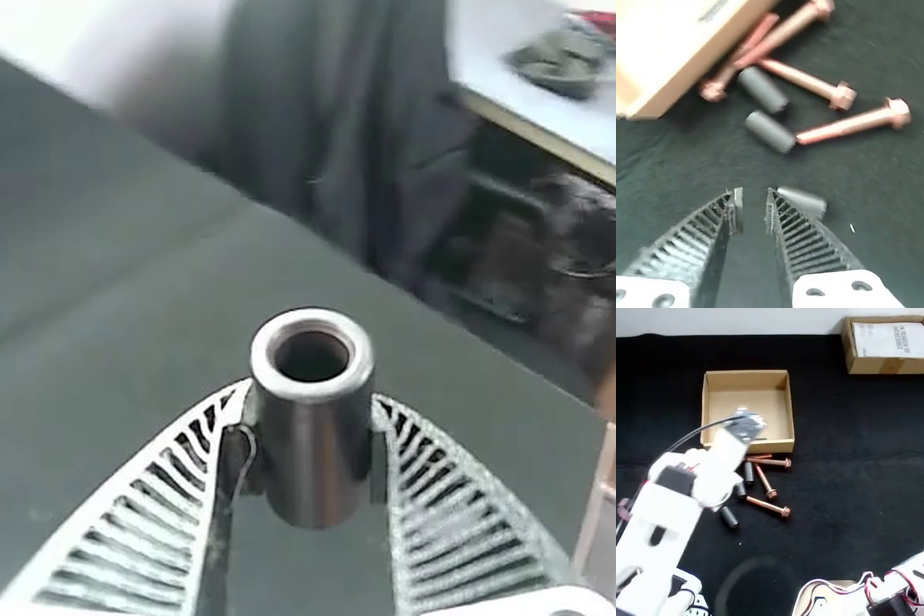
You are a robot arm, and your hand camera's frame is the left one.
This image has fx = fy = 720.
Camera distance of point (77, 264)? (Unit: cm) Depth: 42.7 cm.
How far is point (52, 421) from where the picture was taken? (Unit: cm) 33.8 cm.
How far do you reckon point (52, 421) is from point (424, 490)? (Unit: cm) I'd say 27.2 cm.
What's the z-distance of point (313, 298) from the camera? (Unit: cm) 47.3 cm.
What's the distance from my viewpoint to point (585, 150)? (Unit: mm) Maybe 933 mm.
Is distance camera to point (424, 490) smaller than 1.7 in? no
